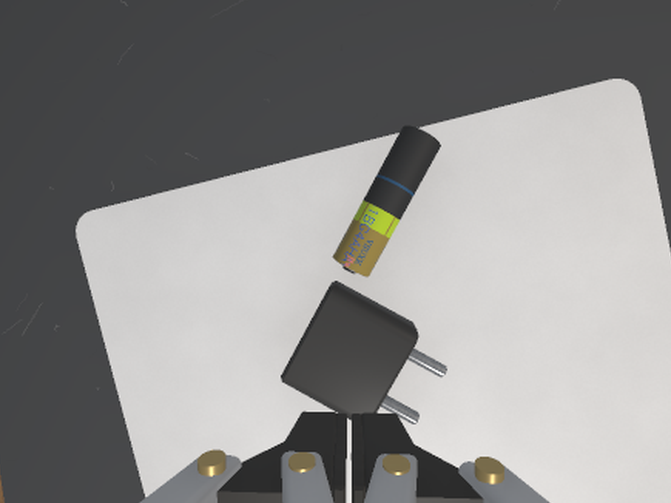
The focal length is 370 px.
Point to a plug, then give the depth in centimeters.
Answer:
(355, 355), 11.9 centimeters

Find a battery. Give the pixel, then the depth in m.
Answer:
(386, 201), 0.119 m

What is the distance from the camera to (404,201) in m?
0.12

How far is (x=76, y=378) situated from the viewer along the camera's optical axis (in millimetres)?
149

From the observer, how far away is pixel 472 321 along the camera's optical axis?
0.13 metres

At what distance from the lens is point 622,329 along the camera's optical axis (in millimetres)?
129

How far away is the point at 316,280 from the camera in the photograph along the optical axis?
0.14 m

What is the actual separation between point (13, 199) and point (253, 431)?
130 millimetres

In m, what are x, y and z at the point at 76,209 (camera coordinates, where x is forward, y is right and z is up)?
(0.145, -0.099, 0.016)

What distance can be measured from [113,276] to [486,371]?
0.470 ft

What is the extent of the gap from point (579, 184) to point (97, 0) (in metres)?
0.19

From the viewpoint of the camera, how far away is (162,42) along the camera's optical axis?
0.454ft

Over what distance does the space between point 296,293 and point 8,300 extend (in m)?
0.12

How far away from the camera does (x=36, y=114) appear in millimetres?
144

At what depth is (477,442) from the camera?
5.35 inches

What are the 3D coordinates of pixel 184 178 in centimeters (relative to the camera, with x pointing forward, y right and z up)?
(14.1, -5.6, 2.7)
